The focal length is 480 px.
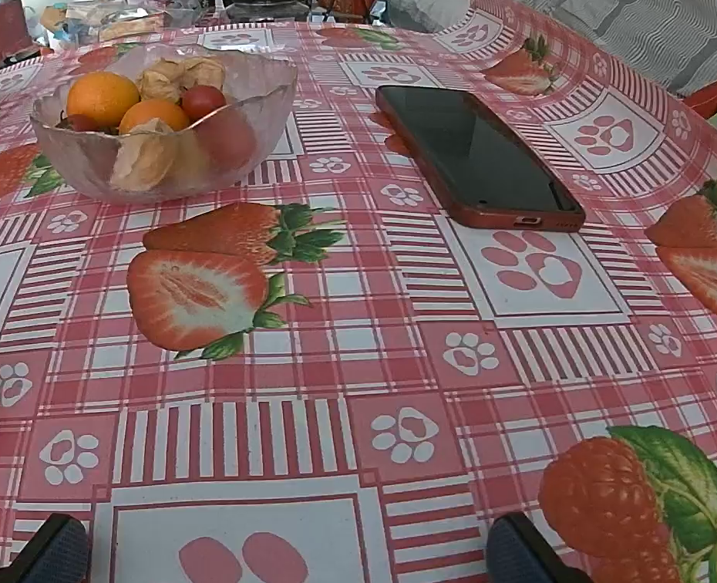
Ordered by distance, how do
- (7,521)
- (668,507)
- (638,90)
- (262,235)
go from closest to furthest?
(7,521) < (668,507) < (262,235) < (638,90)

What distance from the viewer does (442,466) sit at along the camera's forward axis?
12.2 centimetres

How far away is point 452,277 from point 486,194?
58 millimetres

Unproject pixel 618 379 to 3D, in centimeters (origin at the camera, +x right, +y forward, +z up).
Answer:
(9.7, 15.5, -2.7)

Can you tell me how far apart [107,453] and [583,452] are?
142 millimetres

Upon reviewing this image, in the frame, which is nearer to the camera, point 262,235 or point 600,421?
point 600,421

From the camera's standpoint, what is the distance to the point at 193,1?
0.831 m

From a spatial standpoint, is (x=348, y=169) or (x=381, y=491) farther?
(x=348, y=169)

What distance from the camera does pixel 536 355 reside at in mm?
157

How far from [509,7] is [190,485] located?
497 millimetres

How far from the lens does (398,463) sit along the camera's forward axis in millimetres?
121

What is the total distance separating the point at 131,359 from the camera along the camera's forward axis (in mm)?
135

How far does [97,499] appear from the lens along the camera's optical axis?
10.1 cm

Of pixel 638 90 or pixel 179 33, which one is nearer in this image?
pixel 638 90

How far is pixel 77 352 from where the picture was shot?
5.31 inches

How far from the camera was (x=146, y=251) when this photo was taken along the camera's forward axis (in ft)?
0.573

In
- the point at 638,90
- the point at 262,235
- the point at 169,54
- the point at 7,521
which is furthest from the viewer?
the point at 638,90

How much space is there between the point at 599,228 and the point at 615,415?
0.120 m

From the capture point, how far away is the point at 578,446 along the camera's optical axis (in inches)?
5.20

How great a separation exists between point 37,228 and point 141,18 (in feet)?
2.453

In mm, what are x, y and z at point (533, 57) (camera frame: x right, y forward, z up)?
(166, 382, 222)

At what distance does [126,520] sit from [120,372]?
0.163 feet

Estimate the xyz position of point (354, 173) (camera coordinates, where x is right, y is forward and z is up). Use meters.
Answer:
(-0.001, 0.230, 0.059)
